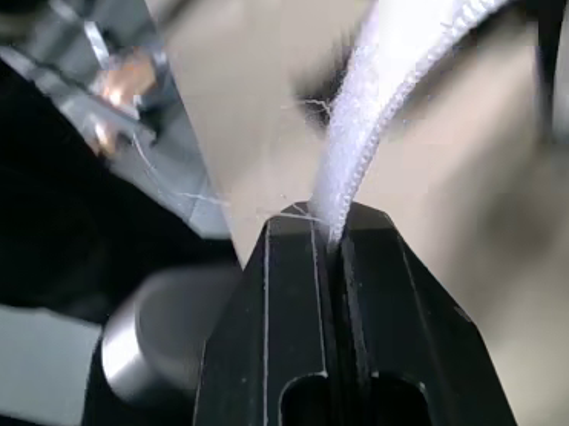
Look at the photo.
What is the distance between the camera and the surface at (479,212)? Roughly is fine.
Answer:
Looks like 16 centimeters.
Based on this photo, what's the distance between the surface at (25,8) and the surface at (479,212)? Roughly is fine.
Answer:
About 18 centimeters.
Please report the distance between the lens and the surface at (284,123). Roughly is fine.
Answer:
Looks like 22 centimeters.
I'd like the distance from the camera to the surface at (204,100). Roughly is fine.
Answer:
It's 25 centimeters away.
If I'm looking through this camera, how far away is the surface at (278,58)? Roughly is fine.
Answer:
That's 23 centimeters.
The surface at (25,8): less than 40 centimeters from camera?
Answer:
Yes.
